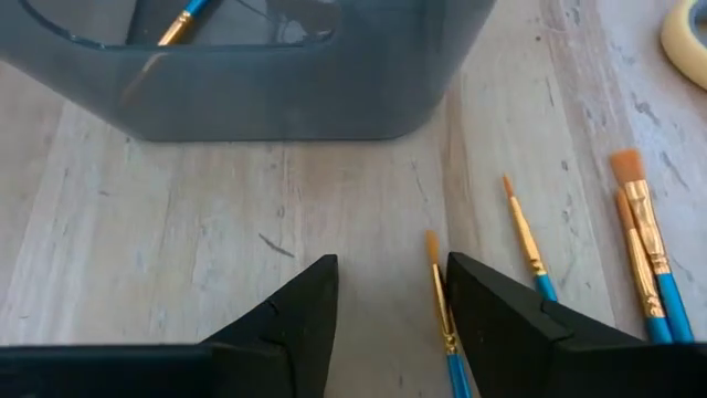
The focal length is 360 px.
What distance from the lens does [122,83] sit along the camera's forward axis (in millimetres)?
87

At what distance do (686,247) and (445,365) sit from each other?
82 mm

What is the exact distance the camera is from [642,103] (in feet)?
0.40

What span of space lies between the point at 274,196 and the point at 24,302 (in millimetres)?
78

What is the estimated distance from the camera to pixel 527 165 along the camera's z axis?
0.12 m

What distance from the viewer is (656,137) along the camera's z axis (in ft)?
0.39

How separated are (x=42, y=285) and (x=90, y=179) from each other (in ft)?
0.11

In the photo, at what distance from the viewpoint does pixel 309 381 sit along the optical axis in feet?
0.23

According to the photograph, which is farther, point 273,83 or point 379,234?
point 379,234

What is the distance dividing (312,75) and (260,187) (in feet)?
0.14

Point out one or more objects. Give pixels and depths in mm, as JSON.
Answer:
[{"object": "dark grey translucent plastic tray", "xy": [277, 101], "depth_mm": 95}]

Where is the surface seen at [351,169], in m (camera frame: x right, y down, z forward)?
(-0.001, -0.011, 0.116)

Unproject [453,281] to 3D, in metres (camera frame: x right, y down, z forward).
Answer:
(0.027, 0.022, 0.099)

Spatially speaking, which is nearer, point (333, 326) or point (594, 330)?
point (594, 330)

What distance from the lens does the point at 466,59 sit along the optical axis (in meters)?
0.13

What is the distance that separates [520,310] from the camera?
6.8cm

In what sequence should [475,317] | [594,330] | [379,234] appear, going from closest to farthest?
[594,330] → [475,317] → [379,234]

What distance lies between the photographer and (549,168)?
0.12 meters
